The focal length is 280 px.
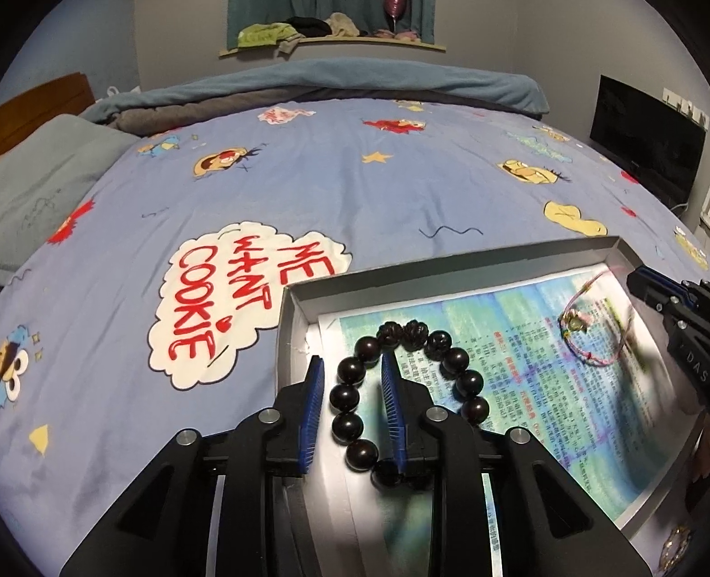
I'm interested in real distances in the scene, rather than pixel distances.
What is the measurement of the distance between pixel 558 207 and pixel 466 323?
0.249m

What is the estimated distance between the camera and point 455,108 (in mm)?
718

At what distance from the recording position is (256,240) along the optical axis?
0.724 ft

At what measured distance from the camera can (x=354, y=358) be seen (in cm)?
13.9

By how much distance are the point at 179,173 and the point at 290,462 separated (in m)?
0.464

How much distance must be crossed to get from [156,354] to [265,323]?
3.17 inches

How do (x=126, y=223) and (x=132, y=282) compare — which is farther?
(x=126, y=223)

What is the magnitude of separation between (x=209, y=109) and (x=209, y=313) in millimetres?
829

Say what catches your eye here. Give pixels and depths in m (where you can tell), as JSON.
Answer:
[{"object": "dark bead bracelet", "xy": [462, 384]}, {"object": "paper-lined box", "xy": [305, 296], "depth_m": 0.151}]

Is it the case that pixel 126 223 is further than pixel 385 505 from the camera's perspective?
Yes

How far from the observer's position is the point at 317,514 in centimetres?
8.6

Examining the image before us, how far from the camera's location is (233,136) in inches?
18.49

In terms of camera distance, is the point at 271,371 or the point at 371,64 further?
the point at 371,64

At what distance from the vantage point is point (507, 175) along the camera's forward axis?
1.074 ft

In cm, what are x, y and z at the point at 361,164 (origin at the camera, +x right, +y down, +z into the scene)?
(0.8, -16.3, 34.0)

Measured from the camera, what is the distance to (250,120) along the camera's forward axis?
555 mm

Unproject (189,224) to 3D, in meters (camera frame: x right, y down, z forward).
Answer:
(-0.172, -0.068, 0.247)

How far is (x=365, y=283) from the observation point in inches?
6.08
